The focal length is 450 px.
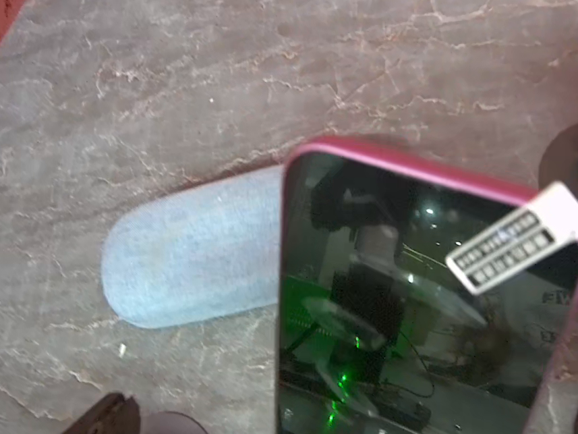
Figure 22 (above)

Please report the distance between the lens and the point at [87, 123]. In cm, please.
34.5
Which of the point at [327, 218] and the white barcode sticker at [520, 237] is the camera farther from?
point at [327, 218]
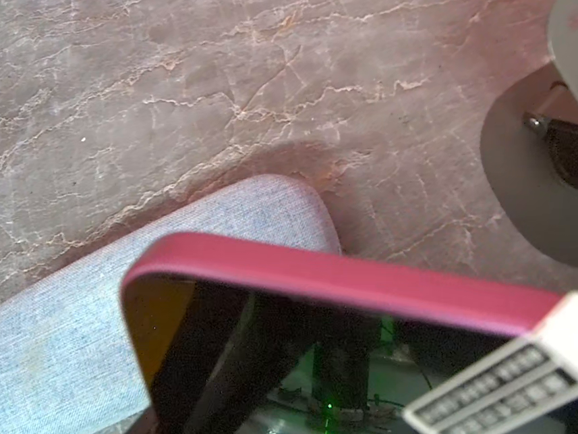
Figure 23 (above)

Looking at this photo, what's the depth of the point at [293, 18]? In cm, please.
23.3
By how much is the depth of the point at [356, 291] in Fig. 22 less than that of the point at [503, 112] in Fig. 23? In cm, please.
6.6
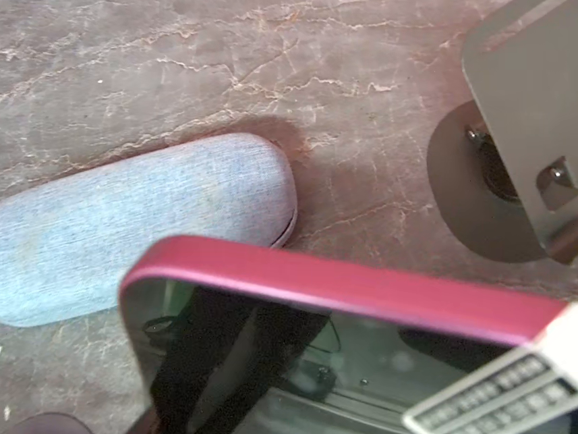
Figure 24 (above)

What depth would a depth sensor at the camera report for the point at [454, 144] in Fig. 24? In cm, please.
22.4
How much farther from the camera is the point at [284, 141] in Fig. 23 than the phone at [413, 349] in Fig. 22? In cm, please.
10.0
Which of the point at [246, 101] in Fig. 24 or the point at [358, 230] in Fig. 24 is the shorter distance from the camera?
point at [358, 230] in Fig. 24
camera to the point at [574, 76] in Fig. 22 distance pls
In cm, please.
22.1
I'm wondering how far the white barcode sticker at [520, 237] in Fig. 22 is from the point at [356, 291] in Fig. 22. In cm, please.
4.4
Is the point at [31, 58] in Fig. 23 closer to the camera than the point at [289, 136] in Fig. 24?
nope
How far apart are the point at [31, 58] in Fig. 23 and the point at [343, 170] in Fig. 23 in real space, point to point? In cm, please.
21.0
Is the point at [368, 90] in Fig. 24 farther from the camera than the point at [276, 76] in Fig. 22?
nope
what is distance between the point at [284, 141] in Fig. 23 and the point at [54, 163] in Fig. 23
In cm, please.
13.2
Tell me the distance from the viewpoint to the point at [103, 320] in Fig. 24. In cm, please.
25.1
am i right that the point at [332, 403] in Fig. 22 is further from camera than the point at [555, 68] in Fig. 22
nope
